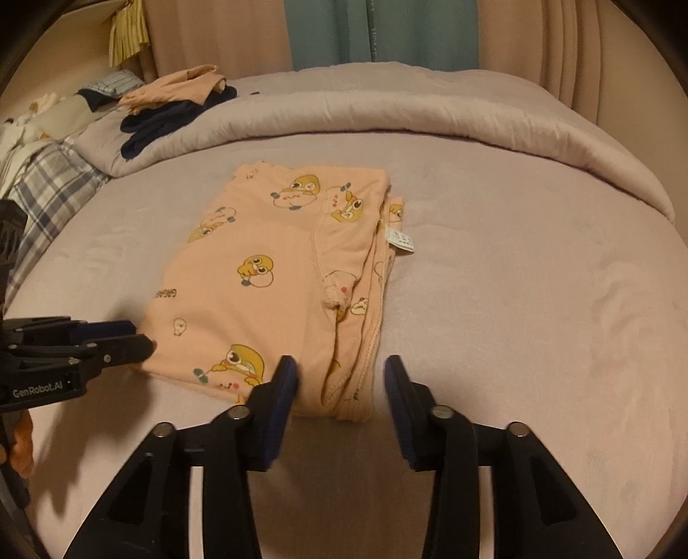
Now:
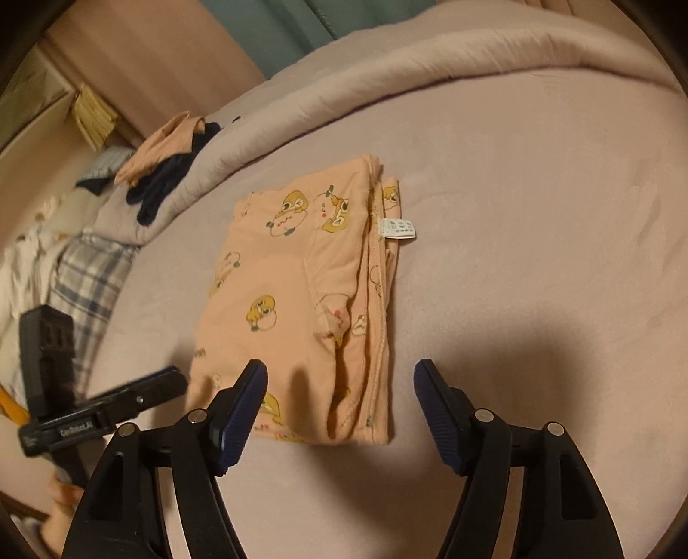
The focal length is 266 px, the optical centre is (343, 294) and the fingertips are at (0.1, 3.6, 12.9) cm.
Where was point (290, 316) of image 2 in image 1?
[289, 282]
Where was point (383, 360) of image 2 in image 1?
[375, 343]
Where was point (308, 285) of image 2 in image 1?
[316, 258]
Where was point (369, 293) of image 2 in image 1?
[372, 282]
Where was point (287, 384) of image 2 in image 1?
[275, 345]
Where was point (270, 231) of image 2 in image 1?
[274, 201]
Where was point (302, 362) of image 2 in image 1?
[297, 326]
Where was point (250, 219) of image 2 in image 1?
[254, 184]
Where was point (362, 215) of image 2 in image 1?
[376, 217]
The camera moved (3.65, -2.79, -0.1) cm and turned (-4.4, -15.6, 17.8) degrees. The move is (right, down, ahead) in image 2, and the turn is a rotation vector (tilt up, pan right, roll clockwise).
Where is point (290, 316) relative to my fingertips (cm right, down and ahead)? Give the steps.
Match in image 1: (289, 282)
Lens distortion: small
With the camera's turn undone = (289, 282) rotated by (4.4, 15.6, -17.8) degrees = (357, 268)
Shift in x = 357 − 290 = 67 px
Pixels from centre = 357 − 343 = 14 px
Depth = (focal length × move right − pixels from centre × move ahead) / shift = (266 × 3.65 − 14 × (-0.1)) / 67 = (970.9 − (-1.4)) / 67 = 972.3 / 67 = 14.5 cm
Right of the camera = (x − centre x) × depth / focal length = (290 − 343) × 14.5 / 266 = -2.9 cm
Down from the camera = (y − centre y) × depth / focal length = (316 − 294) × 14.5 / 266 = 1.2 cm
From the fingertips = (right, down, depth) − fingertips = (-2.9, 1.2, 14.5) − (0.1, 3.6, 12.9) = (-3.0, -2.4, 1.6) cm
Between the fingers? no
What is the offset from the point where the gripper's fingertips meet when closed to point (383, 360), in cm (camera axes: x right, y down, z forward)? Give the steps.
Match in image 1: (375, 343)
Lens distortion: small
With the camera's turn undone = (375, 343) rotated by (4.4, 15.6, -17.8) degrees = (463, 301)
Shift in x = 463 − 383 = 80 px
Pixels from centre = 463 − 343 = 120 px
Depth = (focal length × move right − pixels from centre × move ahead) / shift = (266 × 3.65 − 120 × (-0.1)) / 80 = (970.9 − (-12)) / 80 = 982.9 / 80 = 12.3 cm
Right of the camera = (x − centre x) × depth / focal length = (383 − 343) × 12.3 / 266 = 1.8 cm
Down from the camera = (y − centre y) × depth / focal length = (360 − 294) × 12.3 / 266 = 3.1 cm
From the fingertips = (right, down, depth) − fingertips = (1.8, 3.1, 12.3) − (0.1, 3.6, 12.9) = (1.7, -0.5, -0.6) cm
Between the fingers? yes
